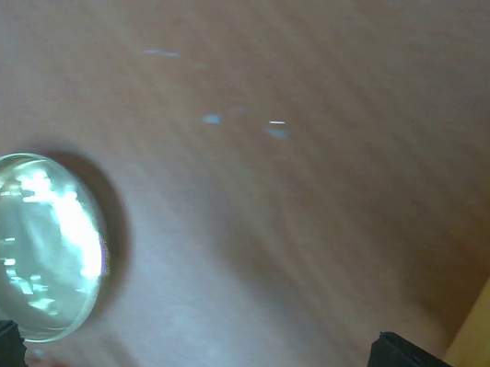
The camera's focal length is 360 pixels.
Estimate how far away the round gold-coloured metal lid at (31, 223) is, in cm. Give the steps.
Real span ≈ 8.9 cm
Endpoints: (31, 154), (31, 340)
Apparent span = 340 − 154 = 186 px
Depth = focal length × real span ÷ apparent span = 360 × 8.9 ÷ 186 = 17.2 cm
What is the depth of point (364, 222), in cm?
11.6
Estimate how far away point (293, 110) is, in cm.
12.1
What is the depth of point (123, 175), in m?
0.150
